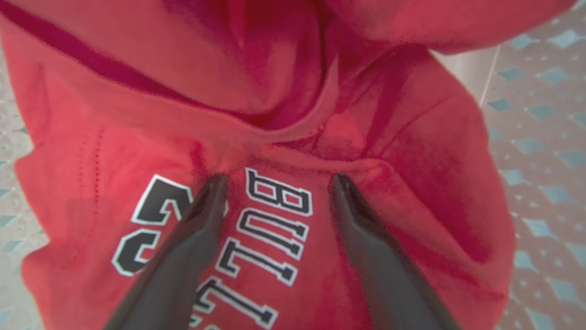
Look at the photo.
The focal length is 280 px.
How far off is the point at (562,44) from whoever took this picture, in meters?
0.078 meters
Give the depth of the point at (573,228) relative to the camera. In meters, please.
0.071 meters
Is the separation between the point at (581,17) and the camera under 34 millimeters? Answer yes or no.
No
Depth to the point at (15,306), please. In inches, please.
4.5 inches
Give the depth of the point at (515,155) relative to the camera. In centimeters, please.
8.9 centimeters
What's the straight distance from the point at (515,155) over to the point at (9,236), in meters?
0.211 meters
